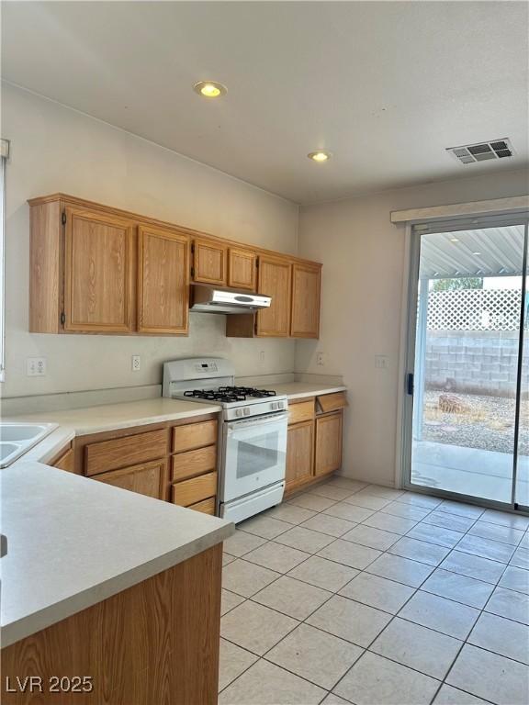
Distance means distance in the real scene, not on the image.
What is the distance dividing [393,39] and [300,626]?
9.06 feet

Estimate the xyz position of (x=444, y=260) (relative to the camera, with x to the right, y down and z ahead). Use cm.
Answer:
(160, -82, 428)

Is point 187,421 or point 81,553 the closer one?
point 81,553

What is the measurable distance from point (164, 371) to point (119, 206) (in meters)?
1.22

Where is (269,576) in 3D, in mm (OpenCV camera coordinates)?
(29, 1298, 2768)

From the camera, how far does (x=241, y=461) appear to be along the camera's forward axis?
11.3 ft

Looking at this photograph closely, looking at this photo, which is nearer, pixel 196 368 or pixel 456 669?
pixel 456 669

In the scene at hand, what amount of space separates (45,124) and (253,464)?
2586 mm

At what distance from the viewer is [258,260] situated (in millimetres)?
4094

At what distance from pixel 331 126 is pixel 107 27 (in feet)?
4.85

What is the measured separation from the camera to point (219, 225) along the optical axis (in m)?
4.10

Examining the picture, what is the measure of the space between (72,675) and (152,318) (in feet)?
7.87

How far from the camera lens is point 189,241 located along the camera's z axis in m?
3.41

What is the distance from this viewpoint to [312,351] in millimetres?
5047

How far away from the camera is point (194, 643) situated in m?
1.18

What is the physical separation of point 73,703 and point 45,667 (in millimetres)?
104

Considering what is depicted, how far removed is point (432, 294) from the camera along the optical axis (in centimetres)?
434

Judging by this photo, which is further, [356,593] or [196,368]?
[196,368]

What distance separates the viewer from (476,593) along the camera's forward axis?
266 cm

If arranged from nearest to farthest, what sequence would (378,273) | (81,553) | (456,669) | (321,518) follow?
(81,553), (456,669), (321,518), (378,273)

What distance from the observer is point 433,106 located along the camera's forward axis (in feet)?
9.15

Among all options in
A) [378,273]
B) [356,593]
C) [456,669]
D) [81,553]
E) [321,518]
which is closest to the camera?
[81,553]

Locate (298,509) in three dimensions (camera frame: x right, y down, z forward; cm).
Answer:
(28, 128, 391)
